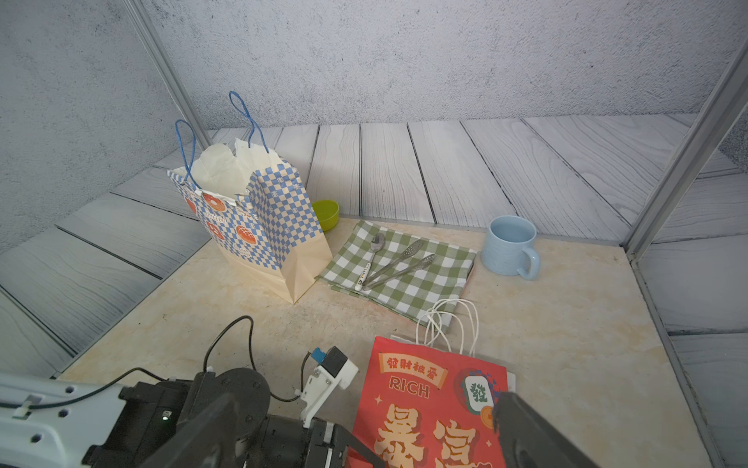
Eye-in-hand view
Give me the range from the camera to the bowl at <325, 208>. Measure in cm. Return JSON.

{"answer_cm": 76.7}

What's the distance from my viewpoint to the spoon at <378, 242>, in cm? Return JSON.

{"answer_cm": 64.5}

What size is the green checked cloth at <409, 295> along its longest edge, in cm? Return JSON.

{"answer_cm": 29.8}

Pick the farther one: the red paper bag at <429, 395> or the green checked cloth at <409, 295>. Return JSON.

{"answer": "green checked cloth"}

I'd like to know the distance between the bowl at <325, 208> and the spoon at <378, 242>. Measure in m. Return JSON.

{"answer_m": 0.215}

